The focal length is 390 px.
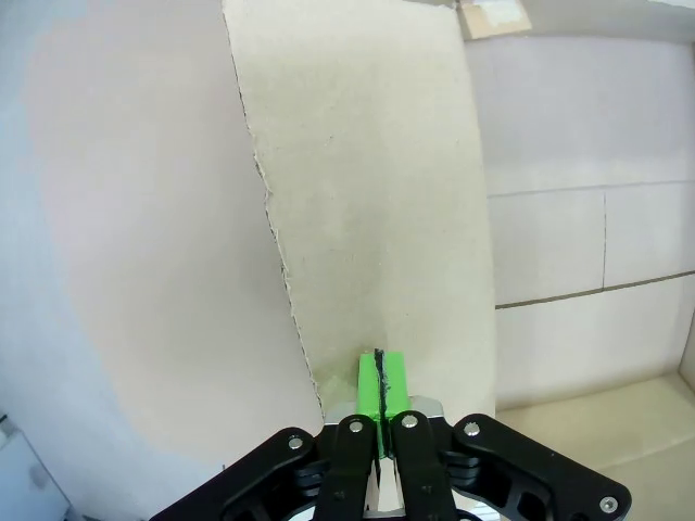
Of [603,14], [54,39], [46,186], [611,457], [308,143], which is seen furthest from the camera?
[46,186]

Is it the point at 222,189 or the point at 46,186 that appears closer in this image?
the point at 222,189

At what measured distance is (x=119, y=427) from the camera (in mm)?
496

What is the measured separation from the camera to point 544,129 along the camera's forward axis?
0.885ft

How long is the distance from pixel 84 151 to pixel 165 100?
0.123 meters

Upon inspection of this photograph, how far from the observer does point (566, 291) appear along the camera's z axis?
1.023ft

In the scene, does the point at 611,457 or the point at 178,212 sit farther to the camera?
the point at 178,212

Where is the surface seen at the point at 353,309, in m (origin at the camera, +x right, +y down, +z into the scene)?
(0.004, 0.024, 0.204)

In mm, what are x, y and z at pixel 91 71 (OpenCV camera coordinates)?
(-261, -200, 312)

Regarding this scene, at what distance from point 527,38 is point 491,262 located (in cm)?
18.8

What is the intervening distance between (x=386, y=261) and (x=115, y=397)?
479 millimetres

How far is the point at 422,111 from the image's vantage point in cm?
17.8

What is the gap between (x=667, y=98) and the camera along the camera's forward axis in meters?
0.234

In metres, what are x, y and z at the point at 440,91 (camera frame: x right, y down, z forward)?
(0.046, -0.084, 0.176)

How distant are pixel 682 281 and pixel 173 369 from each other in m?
0.563

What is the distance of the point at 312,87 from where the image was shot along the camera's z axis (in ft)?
0.562

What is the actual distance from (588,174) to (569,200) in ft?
0.091

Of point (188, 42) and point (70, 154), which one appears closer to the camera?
point (188, 42)

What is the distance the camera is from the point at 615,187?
27.3cm

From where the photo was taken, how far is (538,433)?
31.9cm

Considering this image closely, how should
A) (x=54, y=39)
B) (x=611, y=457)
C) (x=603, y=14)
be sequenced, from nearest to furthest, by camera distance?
(x=603, y=14)
(x=611, y=457)
(x=54, y=39)

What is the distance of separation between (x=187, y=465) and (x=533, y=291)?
0.510 meters

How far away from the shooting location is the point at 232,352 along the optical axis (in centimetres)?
39.6
